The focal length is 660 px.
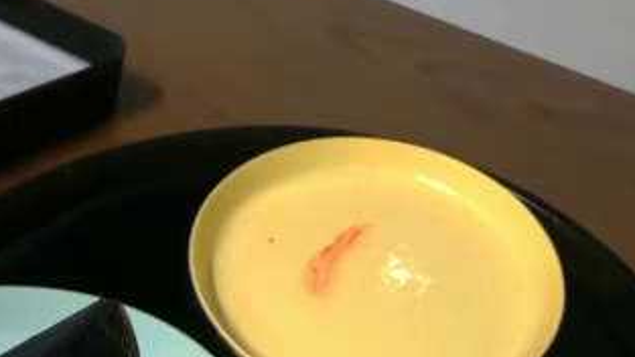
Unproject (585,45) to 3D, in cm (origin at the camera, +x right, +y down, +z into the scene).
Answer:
(24.4, -12.0, 56.2)

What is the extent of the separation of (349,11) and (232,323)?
384 mm

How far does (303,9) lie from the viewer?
0.608m

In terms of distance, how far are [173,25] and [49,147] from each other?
0.582 ft

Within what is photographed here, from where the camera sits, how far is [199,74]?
0.495 m

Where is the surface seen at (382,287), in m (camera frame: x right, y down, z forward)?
(0.034, 0.054, 0.337)

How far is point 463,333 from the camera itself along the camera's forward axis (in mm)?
317

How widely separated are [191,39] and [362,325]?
11.99 inches

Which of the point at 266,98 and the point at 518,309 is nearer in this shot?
the point at 518,309

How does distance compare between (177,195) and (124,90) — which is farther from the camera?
(124,90)

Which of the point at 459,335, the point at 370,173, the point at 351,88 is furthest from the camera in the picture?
the point at 351,88

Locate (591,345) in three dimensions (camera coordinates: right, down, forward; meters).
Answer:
(0.135, 0.083, 0.317)

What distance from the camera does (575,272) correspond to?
0.354 m

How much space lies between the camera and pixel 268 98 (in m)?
0.478

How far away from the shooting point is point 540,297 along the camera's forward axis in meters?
0.330

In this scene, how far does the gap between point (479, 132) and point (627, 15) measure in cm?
19.3

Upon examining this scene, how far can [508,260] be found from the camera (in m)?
0.353

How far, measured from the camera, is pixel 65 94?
1.313 feet

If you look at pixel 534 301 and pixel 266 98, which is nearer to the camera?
pixel 534 301

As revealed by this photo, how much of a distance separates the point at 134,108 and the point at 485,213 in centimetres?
23.5

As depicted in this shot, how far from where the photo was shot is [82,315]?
0.094 meters

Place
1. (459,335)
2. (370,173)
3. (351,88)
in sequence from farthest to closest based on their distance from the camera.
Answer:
(351,88) → (370,173) → (459,335)

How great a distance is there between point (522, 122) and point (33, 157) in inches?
12.93
